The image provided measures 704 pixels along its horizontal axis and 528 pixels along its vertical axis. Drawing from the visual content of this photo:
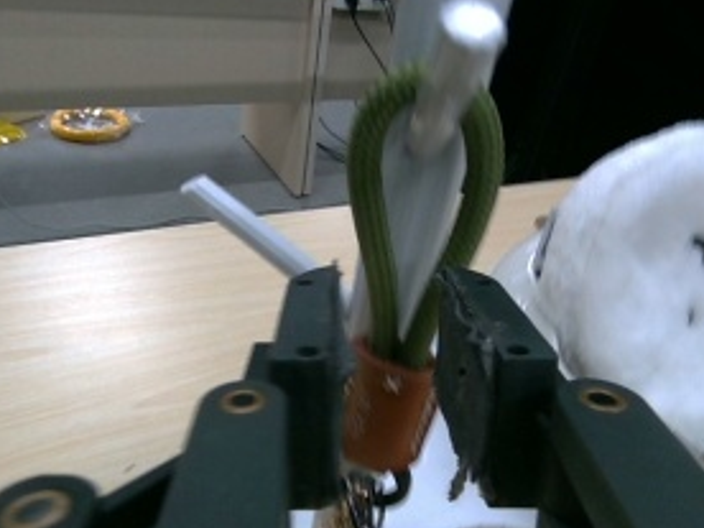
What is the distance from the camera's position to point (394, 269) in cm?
10.1

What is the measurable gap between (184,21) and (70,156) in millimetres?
729

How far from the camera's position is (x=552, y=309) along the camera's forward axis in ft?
0.677

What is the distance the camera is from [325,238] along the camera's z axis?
0.429 meters

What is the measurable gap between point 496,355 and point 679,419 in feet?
0.561

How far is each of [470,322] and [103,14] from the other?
1399 mm

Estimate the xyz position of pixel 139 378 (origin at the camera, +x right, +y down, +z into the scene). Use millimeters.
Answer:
(-111, 60, 285)

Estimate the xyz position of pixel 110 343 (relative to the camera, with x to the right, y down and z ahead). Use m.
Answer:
(-0.133, 0.044, 0.302)

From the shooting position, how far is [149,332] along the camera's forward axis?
31.4 cm

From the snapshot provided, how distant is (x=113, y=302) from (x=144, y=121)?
196.7 centimetres

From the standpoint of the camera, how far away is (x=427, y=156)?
8.9 cm

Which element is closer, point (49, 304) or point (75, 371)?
point (75, 371)

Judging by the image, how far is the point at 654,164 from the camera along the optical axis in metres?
0.202

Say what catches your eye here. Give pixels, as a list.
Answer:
- keyring [391,399]

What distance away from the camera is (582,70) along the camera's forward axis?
1301 millimetres

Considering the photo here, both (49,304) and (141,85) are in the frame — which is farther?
(141,85)

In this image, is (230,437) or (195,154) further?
(195,154)

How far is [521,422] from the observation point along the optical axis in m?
0.076
